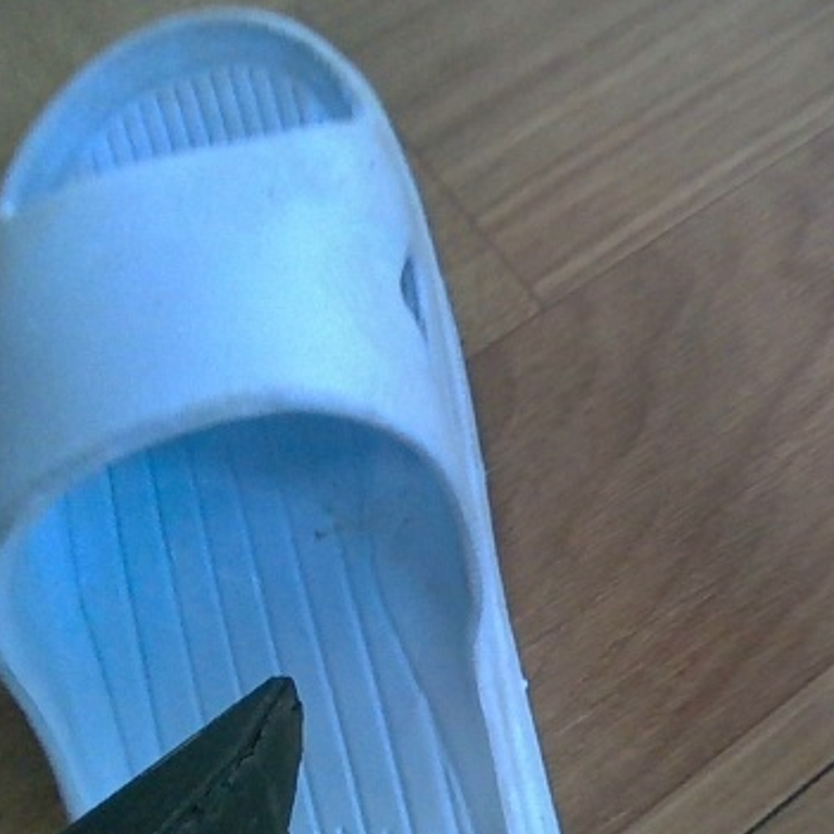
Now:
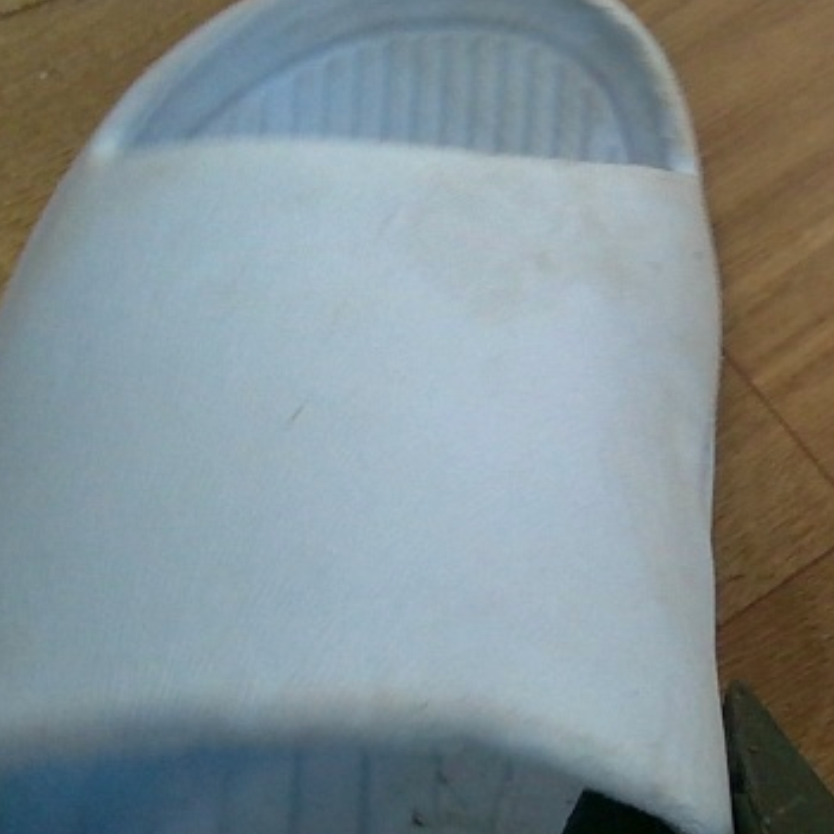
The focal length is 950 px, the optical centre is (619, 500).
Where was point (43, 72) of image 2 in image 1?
out of view
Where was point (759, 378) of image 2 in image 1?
[481, 220]
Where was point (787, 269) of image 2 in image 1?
[500, 152]
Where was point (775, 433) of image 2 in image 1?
[489, 254]
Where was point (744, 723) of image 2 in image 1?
on the gripper
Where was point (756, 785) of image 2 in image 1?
on the gripper
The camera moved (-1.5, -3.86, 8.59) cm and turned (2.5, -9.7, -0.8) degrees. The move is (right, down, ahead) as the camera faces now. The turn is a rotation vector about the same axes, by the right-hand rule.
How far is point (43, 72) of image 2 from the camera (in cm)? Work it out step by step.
In image 1: out of view, so can't triangulate
Depth ≈ 17.3 cm
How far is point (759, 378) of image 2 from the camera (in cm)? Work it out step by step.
In image 1: (481, 220)
Lens distortion: small
Corrected for the turn = (481, 220) rotated by (-2.5, 9.7, 0.8) degrees = (647, 266)
Disparity in x = 647 - 759 = -112 px
Pixels from centre = 647 - 619 = 28 px
Depth = (focal length × move right - pixels from centre × move ahead) / disparity = (950 × (-1.5) - 28 × 8.59) / (-112) = (-1425 - 240.52) / (-112) = -1665.52 / (-112) = 14.9 cm
